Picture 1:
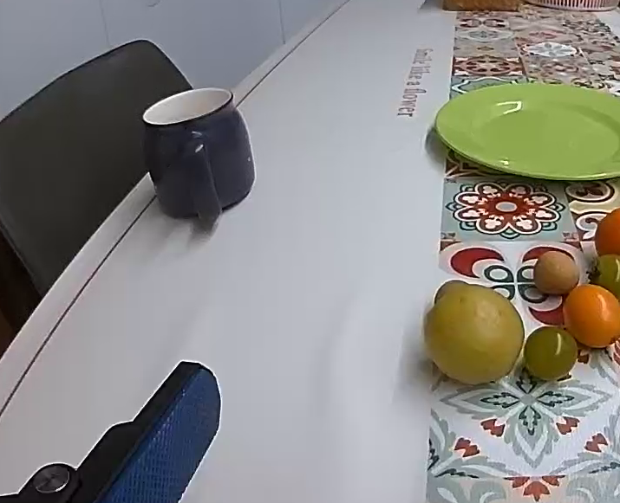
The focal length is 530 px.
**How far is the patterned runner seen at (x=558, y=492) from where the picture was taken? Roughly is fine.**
about 8 inches

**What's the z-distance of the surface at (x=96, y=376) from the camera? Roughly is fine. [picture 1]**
about 12 inches

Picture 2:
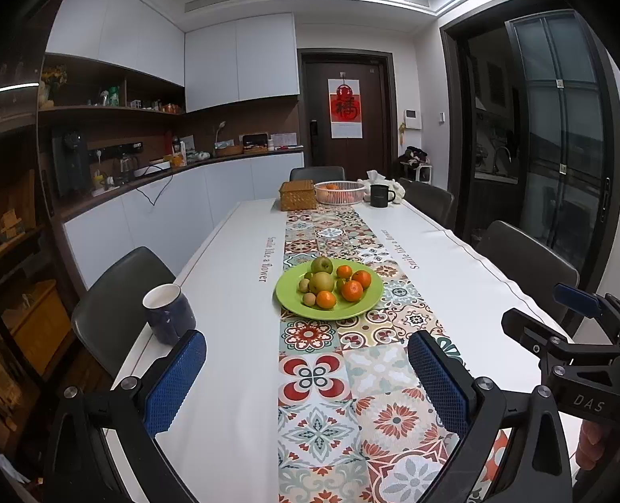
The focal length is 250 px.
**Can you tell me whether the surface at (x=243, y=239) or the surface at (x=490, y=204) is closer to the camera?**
the surface at (x=243, y=239)

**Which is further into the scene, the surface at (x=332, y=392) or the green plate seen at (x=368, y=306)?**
the green plate seen at (x=368, y=306)

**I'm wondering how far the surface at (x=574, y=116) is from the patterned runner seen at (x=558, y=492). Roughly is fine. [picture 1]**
about 16 inches

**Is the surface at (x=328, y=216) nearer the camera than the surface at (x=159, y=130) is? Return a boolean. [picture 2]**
true

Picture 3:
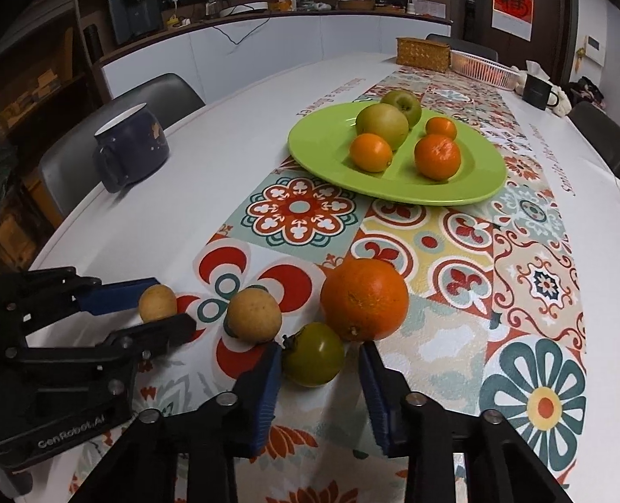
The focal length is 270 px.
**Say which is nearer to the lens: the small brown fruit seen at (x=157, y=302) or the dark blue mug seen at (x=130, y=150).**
the small brown fruit

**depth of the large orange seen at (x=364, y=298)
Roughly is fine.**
about 4 inches

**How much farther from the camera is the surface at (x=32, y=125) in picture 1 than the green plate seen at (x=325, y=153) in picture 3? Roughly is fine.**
9 inches

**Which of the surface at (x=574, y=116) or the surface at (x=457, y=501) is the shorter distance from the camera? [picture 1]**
the surface at (x=457, y=501)

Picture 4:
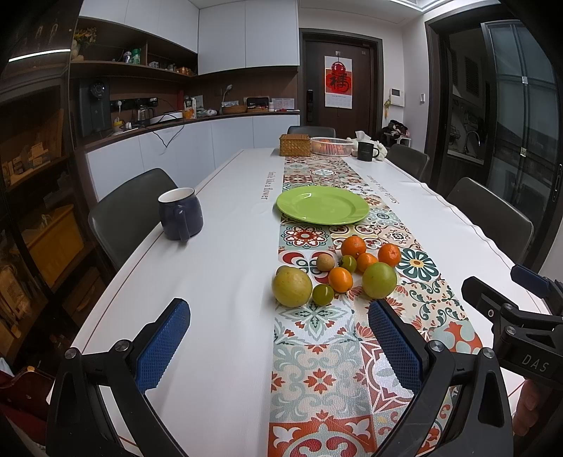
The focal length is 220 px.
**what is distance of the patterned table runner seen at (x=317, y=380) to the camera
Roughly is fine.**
about 7 inches

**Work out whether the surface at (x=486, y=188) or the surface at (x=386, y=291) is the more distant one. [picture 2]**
the surface at (x=486, y=188)

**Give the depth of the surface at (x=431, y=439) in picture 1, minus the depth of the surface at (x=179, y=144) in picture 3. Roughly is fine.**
-4 inches

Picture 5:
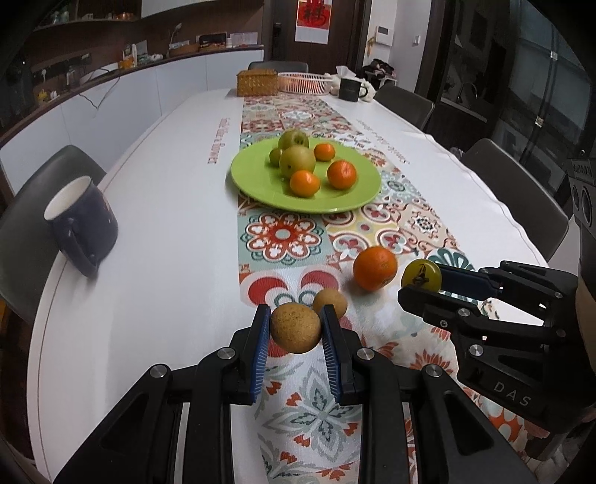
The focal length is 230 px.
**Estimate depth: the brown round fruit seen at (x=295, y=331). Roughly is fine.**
about 4 inches

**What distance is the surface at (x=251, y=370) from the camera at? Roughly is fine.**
about 3 inches

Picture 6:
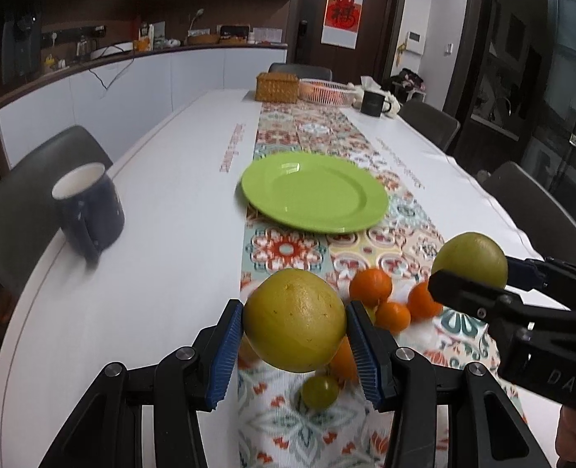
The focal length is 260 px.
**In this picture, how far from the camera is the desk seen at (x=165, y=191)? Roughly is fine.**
about 14 inches

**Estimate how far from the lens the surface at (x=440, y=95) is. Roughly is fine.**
about 62 inches

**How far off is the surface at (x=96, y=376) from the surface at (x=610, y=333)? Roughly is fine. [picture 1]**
about 12 inches

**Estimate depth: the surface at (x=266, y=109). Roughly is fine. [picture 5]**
about 23 inches

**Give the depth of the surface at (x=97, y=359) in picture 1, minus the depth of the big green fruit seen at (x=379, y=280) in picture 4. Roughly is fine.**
3 inches

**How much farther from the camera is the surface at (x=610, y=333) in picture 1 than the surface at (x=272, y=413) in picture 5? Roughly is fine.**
4 inches

